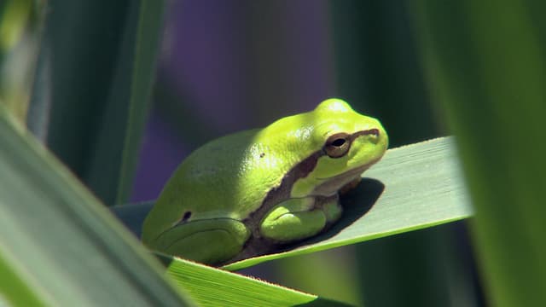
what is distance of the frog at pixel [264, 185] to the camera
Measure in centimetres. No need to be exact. Roughly 18 centimetres from the viewpoint.
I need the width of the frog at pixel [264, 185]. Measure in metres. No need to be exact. Approximately 0.02 metres.
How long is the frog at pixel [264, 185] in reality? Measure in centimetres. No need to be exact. Approximately 4 centimetres.
